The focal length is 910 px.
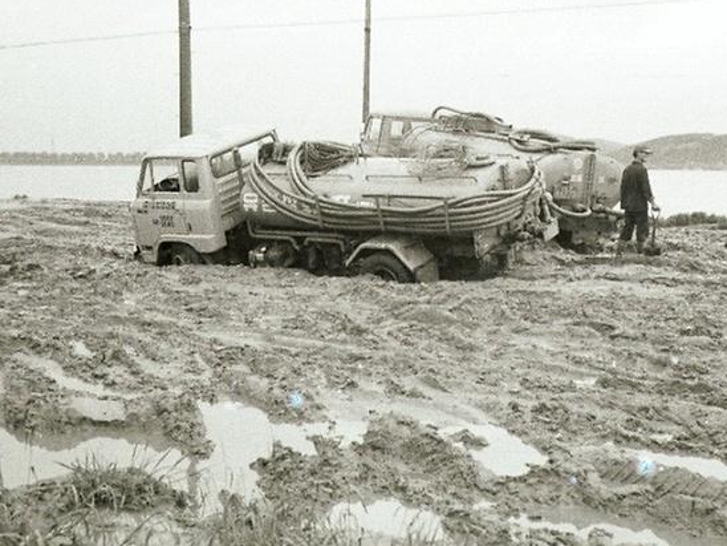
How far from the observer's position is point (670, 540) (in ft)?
16.7

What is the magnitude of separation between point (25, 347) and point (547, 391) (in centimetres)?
545

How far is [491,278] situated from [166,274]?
4.64 m

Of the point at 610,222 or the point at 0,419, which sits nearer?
the point at 0,419

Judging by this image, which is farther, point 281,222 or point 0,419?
point 281,222

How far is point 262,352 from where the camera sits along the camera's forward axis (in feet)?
29.5

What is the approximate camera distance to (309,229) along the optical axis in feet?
42.7

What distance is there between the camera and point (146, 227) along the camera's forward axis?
14.0 m

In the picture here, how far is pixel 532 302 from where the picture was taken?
10.8m

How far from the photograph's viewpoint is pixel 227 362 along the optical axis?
28.8ft

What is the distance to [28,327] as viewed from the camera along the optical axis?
10424 mm

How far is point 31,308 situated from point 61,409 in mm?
4458

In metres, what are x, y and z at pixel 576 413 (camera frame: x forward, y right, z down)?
(7.00, 1.65, 1.09)

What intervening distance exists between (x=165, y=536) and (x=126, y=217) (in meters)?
21.4

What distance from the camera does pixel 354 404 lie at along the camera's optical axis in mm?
7507

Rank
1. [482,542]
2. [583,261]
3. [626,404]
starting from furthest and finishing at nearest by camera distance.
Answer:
1. [583,261]
2. [626,404]
3. [482,542]

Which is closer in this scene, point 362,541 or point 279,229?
point 362,541

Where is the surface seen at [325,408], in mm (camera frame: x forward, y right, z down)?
(7456, -308, 1106)

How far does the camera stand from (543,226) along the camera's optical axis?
41.9 ft

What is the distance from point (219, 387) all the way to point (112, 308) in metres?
3.71

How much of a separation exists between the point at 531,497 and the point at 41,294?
885cm

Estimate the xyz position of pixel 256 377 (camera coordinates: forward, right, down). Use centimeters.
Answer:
(827, -96, 95)

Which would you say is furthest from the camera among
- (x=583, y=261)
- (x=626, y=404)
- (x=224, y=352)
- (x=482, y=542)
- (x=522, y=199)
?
(x=583, y=261)
